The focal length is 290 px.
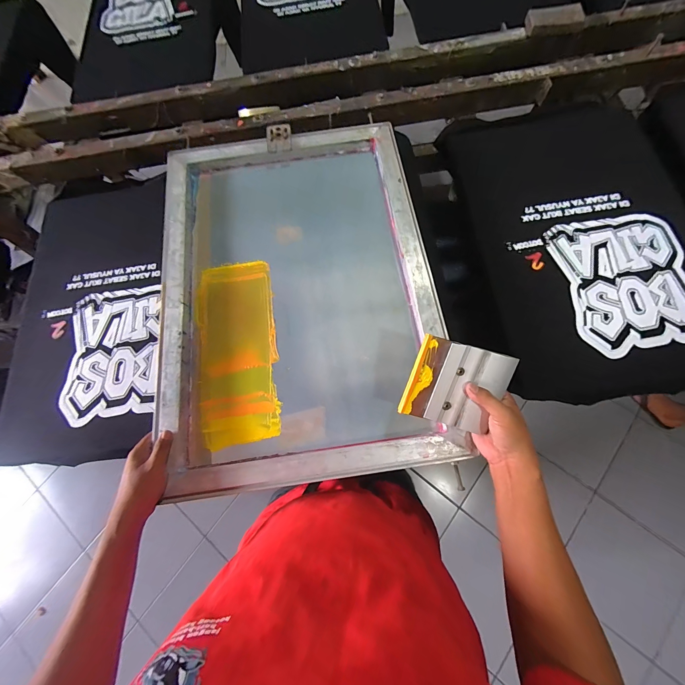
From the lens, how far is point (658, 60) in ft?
2.064

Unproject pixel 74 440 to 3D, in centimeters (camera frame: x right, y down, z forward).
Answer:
(-48.8, 17.8, 52.9)

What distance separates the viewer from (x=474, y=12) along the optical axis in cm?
84.4

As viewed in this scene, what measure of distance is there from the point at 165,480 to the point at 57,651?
0.174 meters

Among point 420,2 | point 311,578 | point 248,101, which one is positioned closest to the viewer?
point 311,578

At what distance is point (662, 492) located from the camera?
1.226 m

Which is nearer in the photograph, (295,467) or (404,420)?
(295,467)

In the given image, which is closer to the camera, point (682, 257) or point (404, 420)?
point (404, 420)

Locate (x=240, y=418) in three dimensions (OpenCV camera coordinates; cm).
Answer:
(-16.4, 12.2, 46.3)

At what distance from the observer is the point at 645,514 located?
122.6 centimetres

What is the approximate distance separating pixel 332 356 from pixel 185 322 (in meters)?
0.262

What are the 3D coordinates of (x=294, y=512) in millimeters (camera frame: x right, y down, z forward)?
(-63, 224, 383)

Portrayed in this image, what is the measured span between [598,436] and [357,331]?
1.366m

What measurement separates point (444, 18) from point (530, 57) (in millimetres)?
347

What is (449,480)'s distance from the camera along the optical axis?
1.307 meters

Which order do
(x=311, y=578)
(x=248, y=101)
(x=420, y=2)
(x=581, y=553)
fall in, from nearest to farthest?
(x=311, y=578), (x=248, y=101), (x=420, y=2), (x=581, y=553)

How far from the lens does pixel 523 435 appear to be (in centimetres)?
35.9

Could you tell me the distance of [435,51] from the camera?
2.263 ft

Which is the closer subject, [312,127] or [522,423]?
[522,423]

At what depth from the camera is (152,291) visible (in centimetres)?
61.6

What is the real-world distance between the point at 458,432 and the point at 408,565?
0.188 meters

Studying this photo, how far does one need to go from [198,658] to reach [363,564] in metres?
0.147

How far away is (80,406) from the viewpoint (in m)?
0.541
